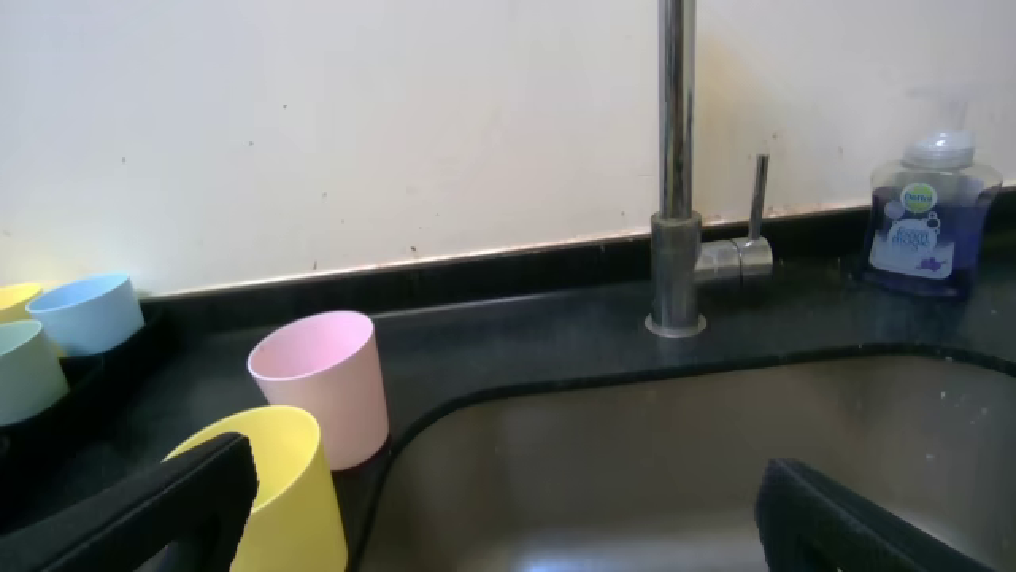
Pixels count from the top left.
- The yellow cup at (294, 537) is how far from the camera?
- 22.4 centimeters.
- In this picture, how far from the camera is the faucet?
- 39.5 centimeters.
- Tell me how long the soap bottle is, end to end.
- 13.0 centimeters.
- Which is farther away in this picture, the pink cup at (311, 380) or the soap bottle?
- The soap bottle.
